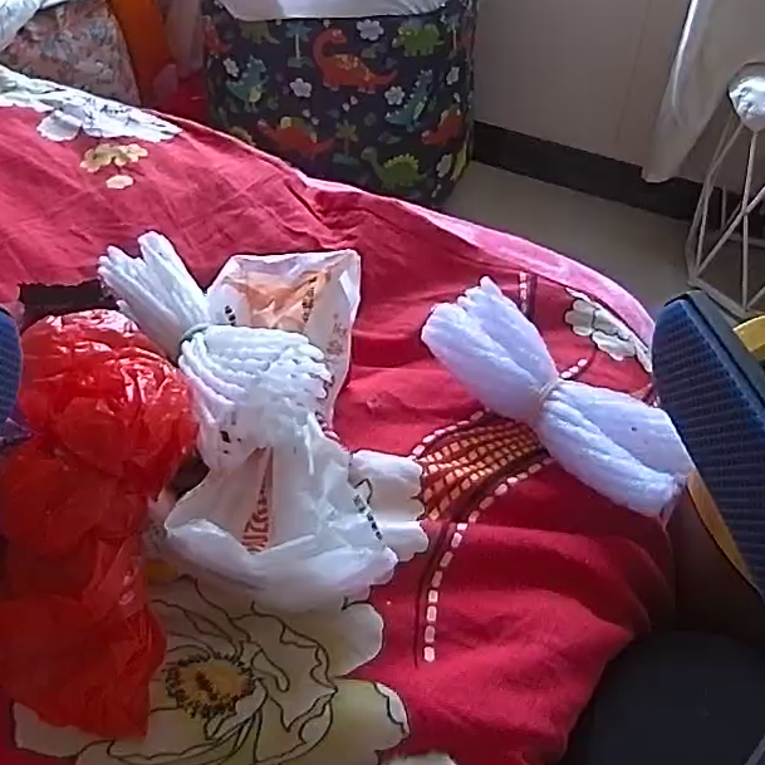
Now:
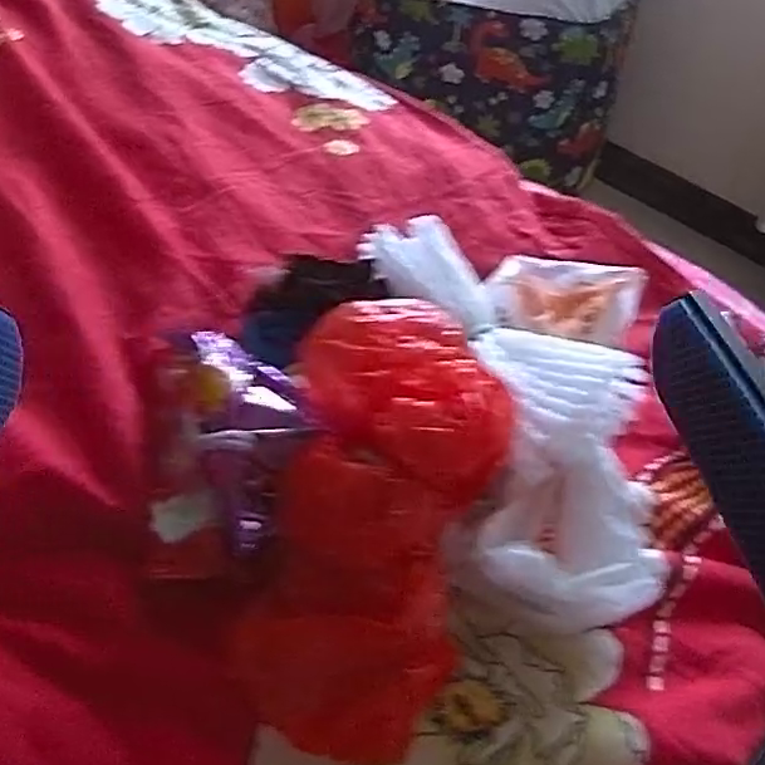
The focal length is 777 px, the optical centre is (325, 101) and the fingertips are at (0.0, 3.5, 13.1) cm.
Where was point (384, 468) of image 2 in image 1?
[68, 461]
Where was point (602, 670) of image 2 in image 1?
[365, 644]
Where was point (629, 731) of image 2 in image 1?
[388, 702]
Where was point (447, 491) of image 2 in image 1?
[124, 478]
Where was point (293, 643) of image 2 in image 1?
[13, 625]
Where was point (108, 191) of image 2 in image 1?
out of view
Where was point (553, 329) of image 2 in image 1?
[271, 320]
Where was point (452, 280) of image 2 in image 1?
[174, 289]
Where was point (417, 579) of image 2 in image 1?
[106, 560]
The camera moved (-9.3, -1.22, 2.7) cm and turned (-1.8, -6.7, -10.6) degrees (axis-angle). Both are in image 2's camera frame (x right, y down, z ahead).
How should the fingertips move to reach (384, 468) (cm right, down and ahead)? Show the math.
Match in image 1: (68, 461)
Lens distortion: too large to triangulate
Depth by eye ≈ 20.6 cm
Right of the camera ≈ 1.7 cm
Down from the camera ≈ 10.6 cm
Offset = (right, down, depth) − fingertips = (1.7, 10.6, 20.6) − (0.0, 3.5, 13.1) = (1.7, 7.1, 7.5) cm
Between the fingers? no
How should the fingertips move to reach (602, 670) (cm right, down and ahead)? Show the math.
Match in image 1: (365, 644)
Lens distortion: too large to triangulate
Depth by eye ≈ 20.8 cm
Right of the camera ≈ 9.9 cm
Down from the camera ≈ 20.3 cm
Offset = (right, down, depth) − fingertips = (9.9, 20.3, 20.8) − (0.0, 3.5, 13.1) = (9.9, 16.8, 7.7) cm
Between the fingers? no
